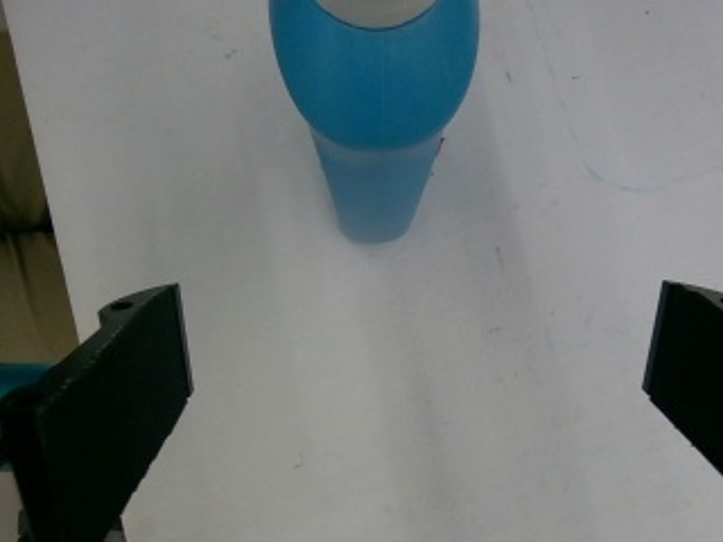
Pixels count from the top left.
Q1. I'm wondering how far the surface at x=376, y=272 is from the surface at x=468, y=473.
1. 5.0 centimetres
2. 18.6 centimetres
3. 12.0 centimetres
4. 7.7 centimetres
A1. 3.

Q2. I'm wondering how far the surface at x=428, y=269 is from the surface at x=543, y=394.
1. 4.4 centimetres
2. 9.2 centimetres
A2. 2.

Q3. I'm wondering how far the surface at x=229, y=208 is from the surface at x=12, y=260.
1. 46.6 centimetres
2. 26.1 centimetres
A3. 2.

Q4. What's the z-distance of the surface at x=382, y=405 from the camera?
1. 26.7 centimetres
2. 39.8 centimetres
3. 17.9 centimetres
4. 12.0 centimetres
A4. 1.

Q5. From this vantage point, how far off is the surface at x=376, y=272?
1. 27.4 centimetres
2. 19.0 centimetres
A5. 1.

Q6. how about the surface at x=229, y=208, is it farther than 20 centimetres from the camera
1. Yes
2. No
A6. 1.

